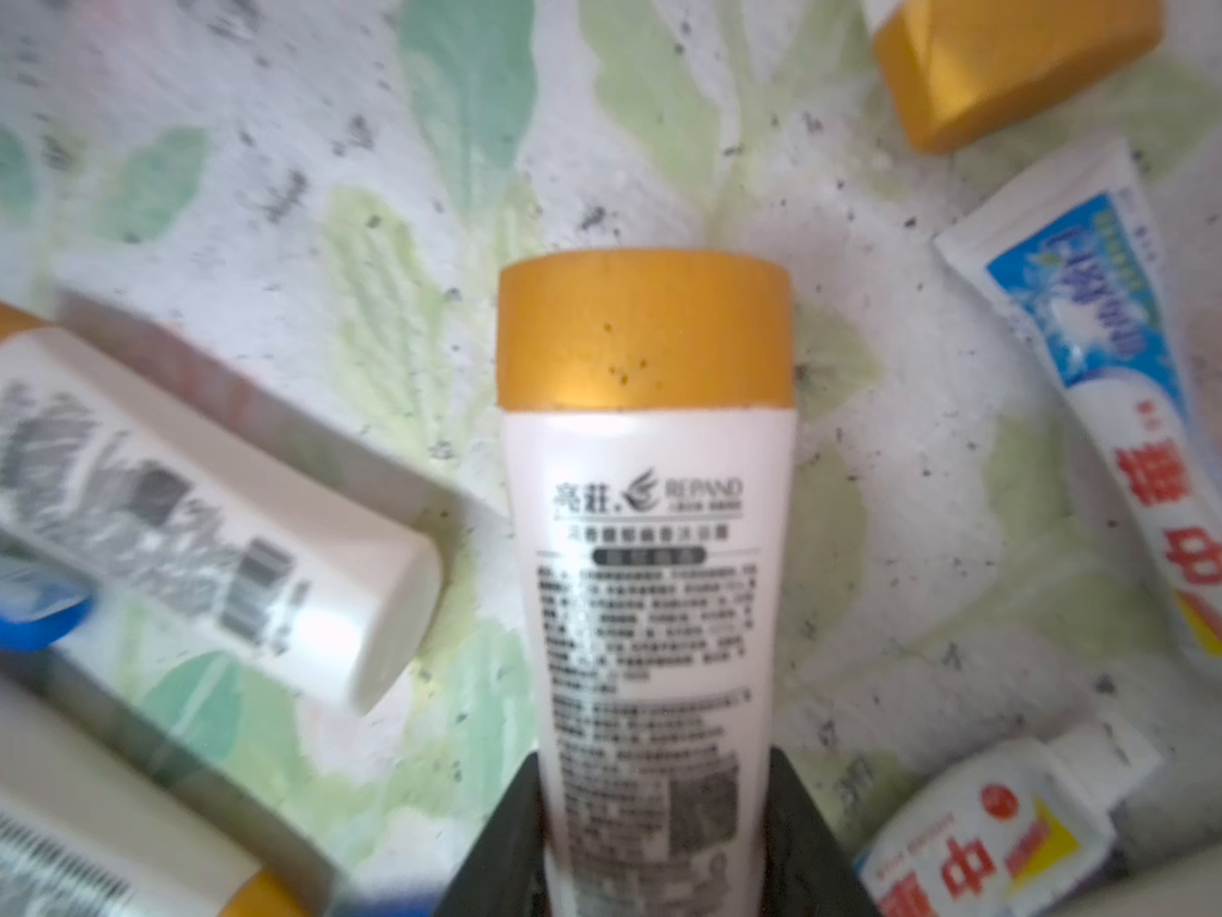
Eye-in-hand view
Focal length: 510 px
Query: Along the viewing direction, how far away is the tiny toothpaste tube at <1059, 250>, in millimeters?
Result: ~83 mm.
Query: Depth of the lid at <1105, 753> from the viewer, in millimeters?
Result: ~102 mm.
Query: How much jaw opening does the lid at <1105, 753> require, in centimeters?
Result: ~1.5 cm.
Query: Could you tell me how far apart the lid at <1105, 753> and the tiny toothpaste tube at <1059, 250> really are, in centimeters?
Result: ~9.1 cm.
